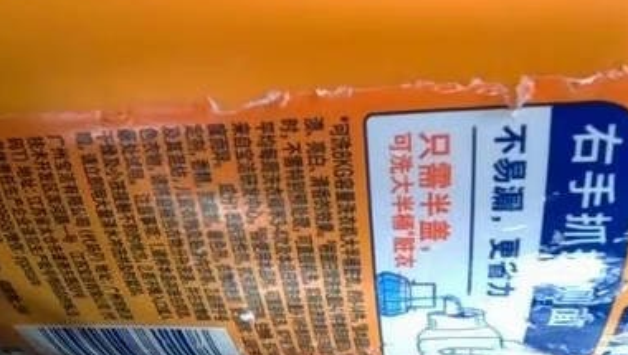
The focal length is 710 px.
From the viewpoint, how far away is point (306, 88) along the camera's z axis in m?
0.08

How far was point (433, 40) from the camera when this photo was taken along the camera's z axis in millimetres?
78

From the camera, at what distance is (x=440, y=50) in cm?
7.8

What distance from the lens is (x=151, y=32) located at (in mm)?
83

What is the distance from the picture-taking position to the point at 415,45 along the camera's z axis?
3.08 inches
